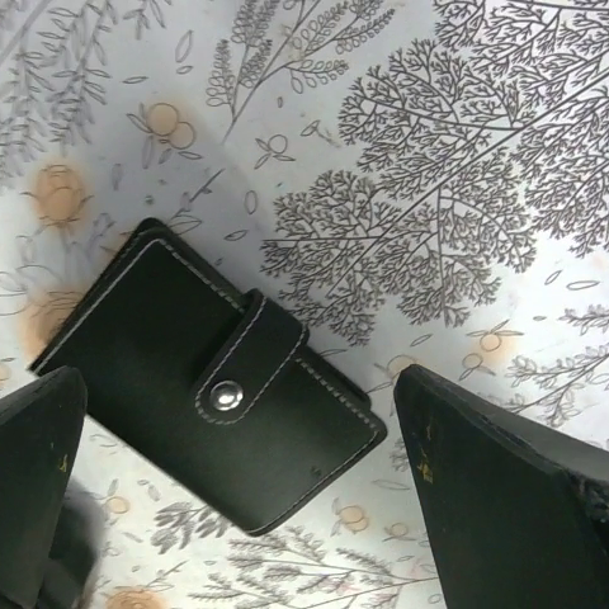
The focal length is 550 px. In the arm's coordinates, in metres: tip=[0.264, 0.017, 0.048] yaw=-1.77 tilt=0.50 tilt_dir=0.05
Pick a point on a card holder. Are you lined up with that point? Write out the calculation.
Card holder: at (216, 393)
Spot straight below the gripper: (250, 339)
Error right in the image ≈ -0.010 m
Error up in the image ≈ -0.019 m
Image right, in the arm's axes = (cos(yaw), sin(yaw)) = (cos(-1.77), sin(-1.77)) = (-0.198, -0.980)
Image up, in the arm's axes = (-sin(yaw), cos(yaw)) = (0.980, -0.198)
Move = error right × image right + error up × image up = -0.010 × (-0.198, -0.980) + (-0.019) × (0.980, -0.198) = (-0.017, 0.014) m
Target = tip + move = (0.264, 0.017) + (-0.017, 0.014) = (0.247, 0.031) m
Length of the move = √((-0.017)² + 0.014²) = 0.022 m
Lined up (within 0.02 m)? 0.022 ≥ 0.02, so no
